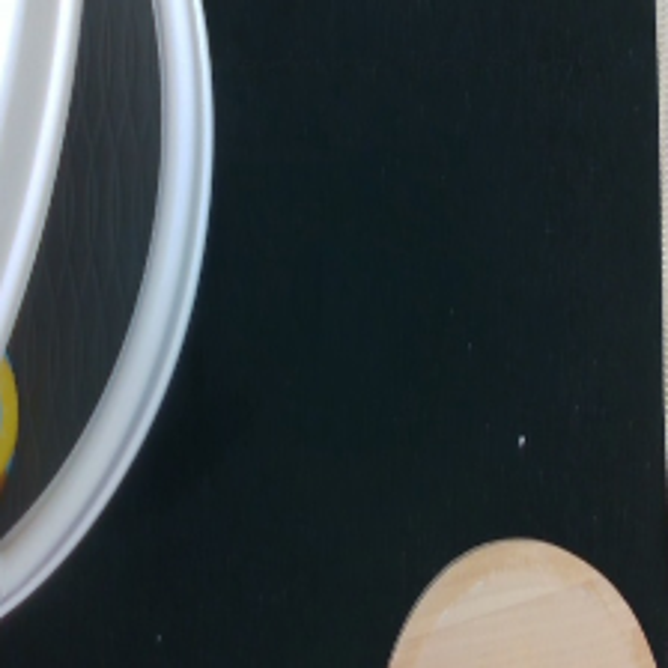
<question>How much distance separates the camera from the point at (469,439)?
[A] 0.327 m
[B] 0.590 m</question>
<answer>A</answer>
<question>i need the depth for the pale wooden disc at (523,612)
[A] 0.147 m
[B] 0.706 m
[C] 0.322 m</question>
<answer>C</answer>
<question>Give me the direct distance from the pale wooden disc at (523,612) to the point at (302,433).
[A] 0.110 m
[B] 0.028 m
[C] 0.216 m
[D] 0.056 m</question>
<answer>A</answer>
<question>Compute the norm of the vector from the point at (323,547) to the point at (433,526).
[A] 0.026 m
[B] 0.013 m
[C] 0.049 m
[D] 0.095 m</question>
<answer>C</answer>
